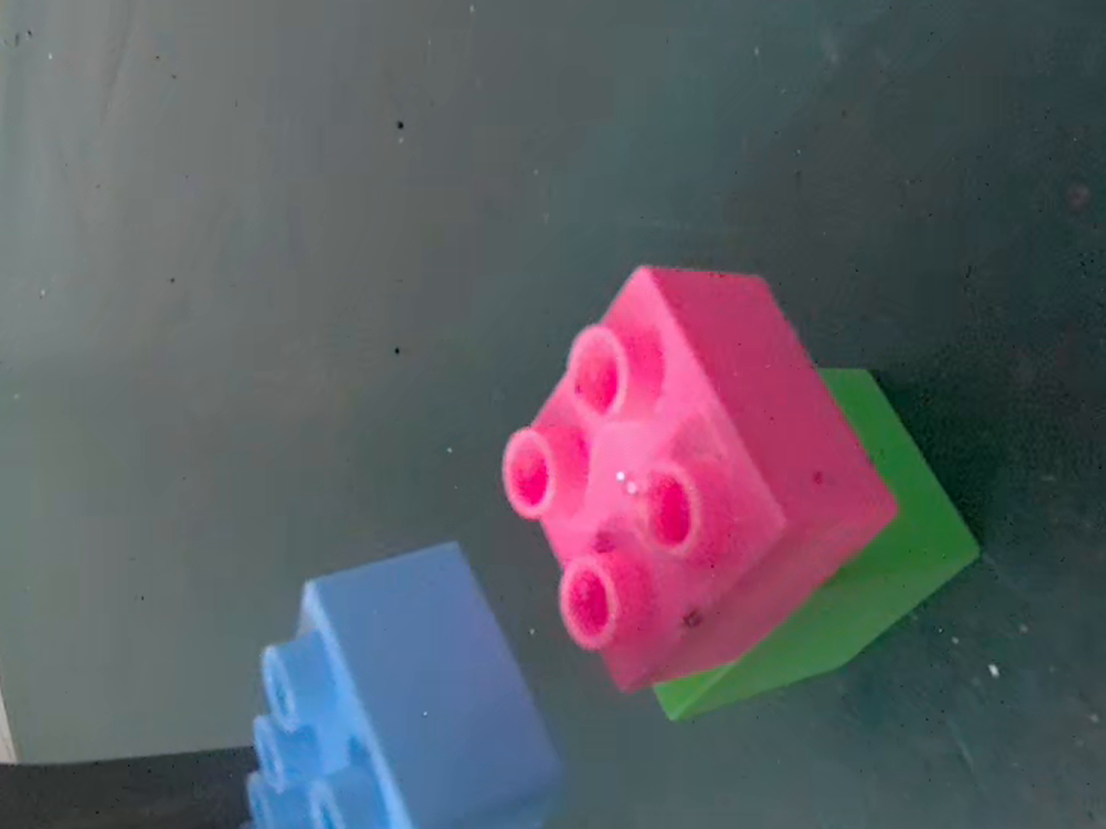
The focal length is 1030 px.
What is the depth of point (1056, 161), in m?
0.133
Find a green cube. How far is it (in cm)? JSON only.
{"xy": [926, 548], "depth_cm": 13.7}
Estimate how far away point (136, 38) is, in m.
0.388
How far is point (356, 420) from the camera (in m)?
0.279
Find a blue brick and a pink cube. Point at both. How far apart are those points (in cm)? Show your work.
Blue brick: pixel (408, 785), depth ≈ 12.0 cm
Pink cube: pixel (691, 472), depth ≈ 10.2 cm
Difference across the image ≈ 4.6 cm
Depth difference = 12.0 - 10.2 = 1.8 cm
Distance = sqrt(difference across the image^2 + depth difference^2) = sqrt(4.6^2 + 1.8^2) = 4.9 cm
